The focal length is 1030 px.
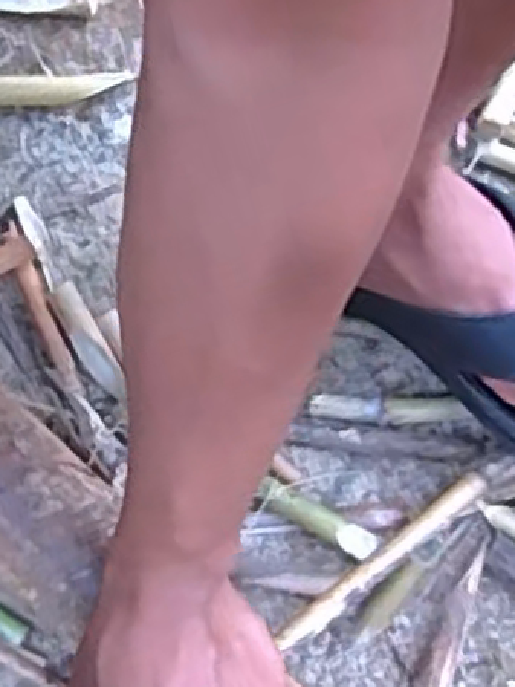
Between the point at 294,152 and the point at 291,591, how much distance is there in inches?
11.67

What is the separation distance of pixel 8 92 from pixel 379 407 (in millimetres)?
274

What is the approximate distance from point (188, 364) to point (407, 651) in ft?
0.849

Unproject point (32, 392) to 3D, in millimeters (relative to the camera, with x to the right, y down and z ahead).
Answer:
(-119, 26, 532)

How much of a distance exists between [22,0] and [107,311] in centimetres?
20.0

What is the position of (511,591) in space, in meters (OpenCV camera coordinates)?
(0.128, 0.126, 0.531)

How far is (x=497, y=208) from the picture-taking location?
49.3 centimetres

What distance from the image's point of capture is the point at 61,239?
0.557 metres

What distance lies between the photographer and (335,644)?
0.518m

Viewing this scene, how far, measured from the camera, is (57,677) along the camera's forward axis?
496mm

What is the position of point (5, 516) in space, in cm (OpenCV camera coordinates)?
(-11.6, 8.0, 46.1)

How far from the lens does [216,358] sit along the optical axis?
327 mm

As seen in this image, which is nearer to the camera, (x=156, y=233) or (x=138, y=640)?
(x=156, y=233)

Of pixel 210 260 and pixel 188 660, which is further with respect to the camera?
pixel 188 660

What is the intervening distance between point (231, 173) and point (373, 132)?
4.0cm

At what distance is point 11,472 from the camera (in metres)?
0.464

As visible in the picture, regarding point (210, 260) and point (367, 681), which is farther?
point (367, 681)

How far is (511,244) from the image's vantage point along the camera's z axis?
0.485m

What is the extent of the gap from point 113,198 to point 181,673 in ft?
0.893

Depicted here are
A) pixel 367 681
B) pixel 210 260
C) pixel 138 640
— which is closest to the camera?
pixel 210 260

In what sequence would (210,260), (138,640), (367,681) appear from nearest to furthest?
(210,260)
(138,640)
(367,681)

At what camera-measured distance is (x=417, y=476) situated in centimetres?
54.3

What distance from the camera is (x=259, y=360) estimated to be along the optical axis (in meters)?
0.333
